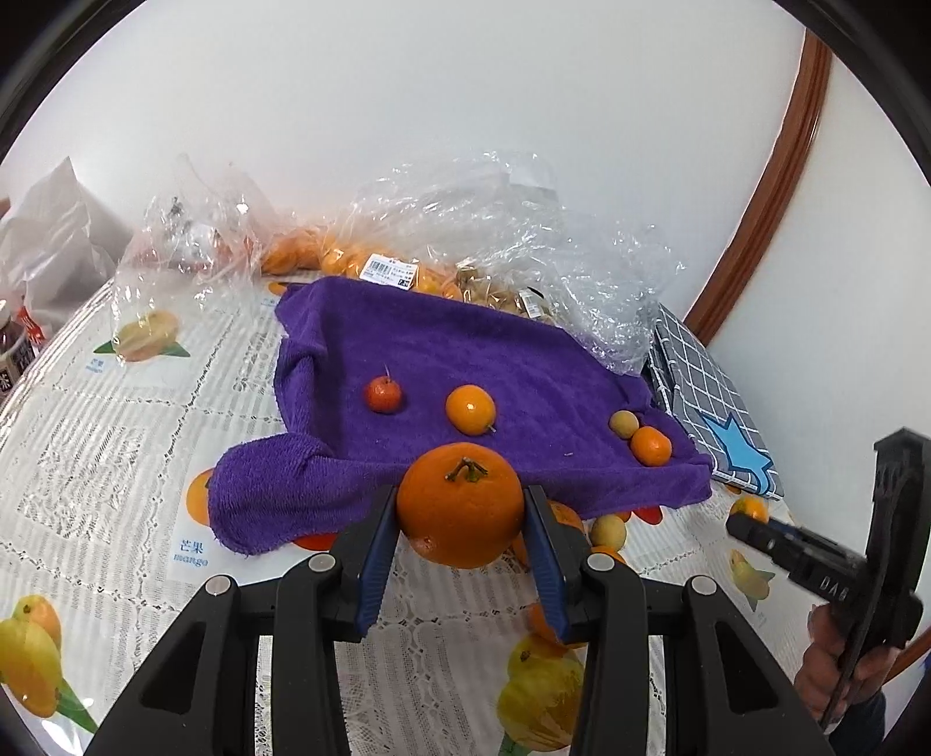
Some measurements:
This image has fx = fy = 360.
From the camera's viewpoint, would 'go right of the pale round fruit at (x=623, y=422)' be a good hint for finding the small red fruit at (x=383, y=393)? no
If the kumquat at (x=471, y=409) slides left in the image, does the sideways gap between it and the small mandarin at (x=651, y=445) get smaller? no
